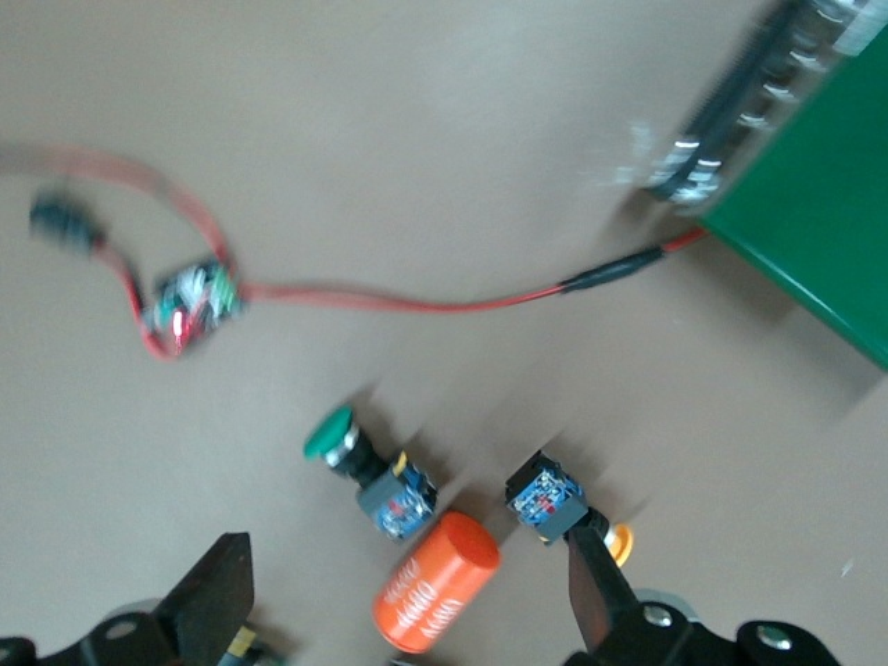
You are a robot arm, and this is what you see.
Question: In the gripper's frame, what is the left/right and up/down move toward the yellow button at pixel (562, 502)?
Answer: The sideways and vertical offset from the gripper's axis to the yellow button at pixel (562, 502) is 7.8 centimetres right and 4.8 centimetres down.

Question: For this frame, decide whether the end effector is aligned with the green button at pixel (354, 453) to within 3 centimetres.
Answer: No.

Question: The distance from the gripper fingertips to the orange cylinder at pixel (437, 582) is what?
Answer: Roughly 18.0 centimetres.

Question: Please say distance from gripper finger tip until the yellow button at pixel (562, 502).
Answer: The fingertips are 17.5 centimetres from the yellow button at pixel (562, 502).

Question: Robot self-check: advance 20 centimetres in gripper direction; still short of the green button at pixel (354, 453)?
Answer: No.

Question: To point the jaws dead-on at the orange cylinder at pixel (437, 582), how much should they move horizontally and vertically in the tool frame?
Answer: The in-plane displacement from the gripper axis to the orange cylinder at pixel (437, 582) amounts to 0.4 centimetres right and 9.8 centimetres down.

